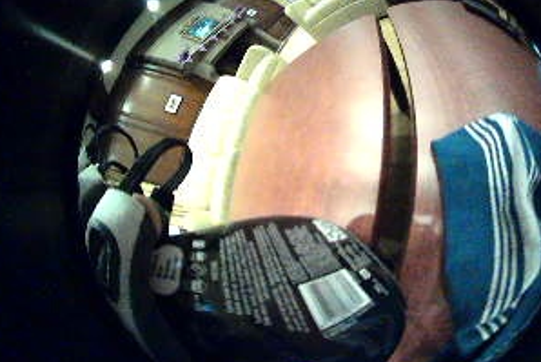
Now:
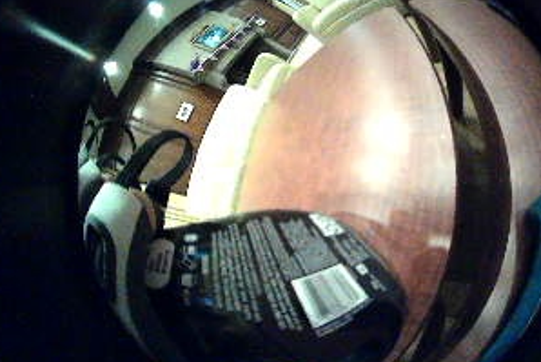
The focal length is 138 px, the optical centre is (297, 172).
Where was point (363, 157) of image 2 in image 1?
[332, 130]
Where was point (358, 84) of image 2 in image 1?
[332, 83]
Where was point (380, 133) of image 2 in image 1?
[341, 115]
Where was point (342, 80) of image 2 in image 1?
[322, 80]
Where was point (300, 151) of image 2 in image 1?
[291, 131]
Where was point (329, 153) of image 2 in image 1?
[311, 130]
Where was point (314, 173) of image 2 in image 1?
[302, 144]
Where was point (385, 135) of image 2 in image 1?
[344, 116]
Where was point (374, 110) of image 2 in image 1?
[340, 101]
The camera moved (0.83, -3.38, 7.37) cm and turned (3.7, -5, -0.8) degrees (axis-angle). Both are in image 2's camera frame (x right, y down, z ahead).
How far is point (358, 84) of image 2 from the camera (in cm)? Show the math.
Match in image 1: (332, 83)
Lens distortion: too large to triangulate
Depth by eye ≈ 13.5 cm
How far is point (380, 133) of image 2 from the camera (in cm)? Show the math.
Match in image 1: (341, 115)
Lens distortion: too large to triangulate
Depth by eye ≈ 10.3 cm
